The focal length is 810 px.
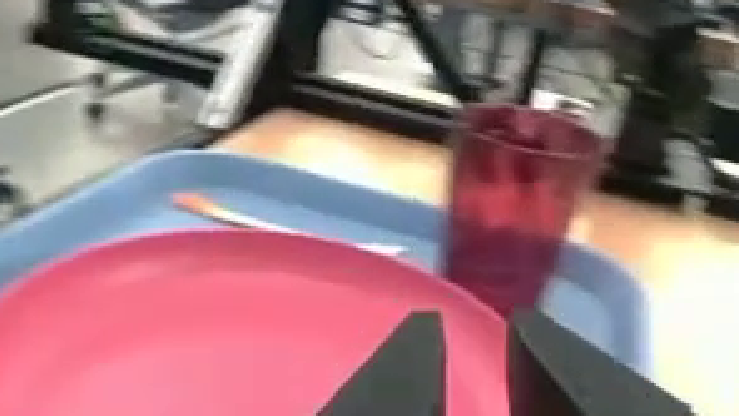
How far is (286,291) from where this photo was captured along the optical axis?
1.462 ft

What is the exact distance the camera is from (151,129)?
3.11m

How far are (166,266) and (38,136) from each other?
2.67 metres

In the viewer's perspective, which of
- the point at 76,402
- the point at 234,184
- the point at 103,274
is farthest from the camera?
the point at 234,184

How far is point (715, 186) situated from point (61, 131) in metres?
2.65

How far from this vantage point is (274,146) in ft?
2.32

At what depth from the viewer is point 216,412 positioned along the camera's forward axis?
1.190ft

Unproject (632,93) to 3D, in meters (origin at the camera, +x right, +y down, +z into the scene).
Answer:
(0.240, -0.104, 0.733)

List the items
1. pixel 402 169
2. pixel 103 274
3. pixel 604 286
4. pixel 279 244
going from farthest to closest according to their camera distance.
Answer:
1. pixel 402 169
2. pixel 604 286
3. pixel 279 244
4. pixel 103 274

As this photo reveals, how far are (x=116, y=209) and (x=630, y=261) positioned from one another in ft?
1.20

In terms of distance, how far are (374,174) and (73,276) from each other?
33.1cm

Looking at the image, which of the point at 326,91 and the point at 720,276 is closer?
the point at 720,276

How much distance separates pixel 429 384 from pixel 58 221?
43.6 cm

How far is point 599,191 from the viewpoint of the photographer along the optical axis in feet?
2.38

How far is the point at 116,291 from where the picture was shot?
1.340 ft

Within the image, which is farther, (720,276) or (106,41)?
(106,41)

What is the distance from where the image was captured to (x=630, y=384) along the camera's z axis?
83 mm

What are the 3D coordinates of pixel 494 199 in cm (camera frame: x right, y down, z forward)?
(7.0, -0.5, 45.3)

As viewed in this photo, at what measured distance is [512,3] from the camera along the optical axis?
2007 mm

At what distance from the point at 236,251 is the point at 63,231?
0.352 ft

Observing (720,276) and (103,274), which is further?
(720,276)

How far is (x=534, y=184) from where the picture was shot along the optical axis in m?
0.44

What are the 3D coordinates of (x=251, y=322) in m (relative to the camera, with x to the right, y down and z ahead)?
(-0.060, 0.059, 0.424)
